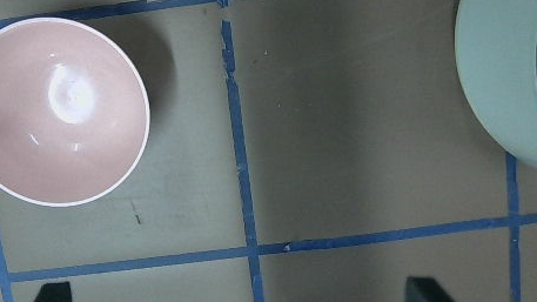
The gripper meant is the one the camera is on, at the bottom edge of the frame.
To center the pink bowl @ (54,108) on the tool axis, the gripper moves 5.3 in left and 0.6 in up.
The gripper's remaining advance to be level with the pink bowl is 12.7 in.
